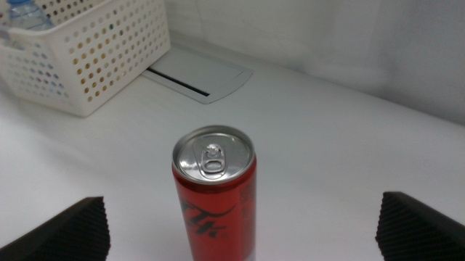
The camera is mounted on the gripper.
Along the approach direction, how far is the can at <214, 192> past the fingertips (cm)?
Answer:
7cm
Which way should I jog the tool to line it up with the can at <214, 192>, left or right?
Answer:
left
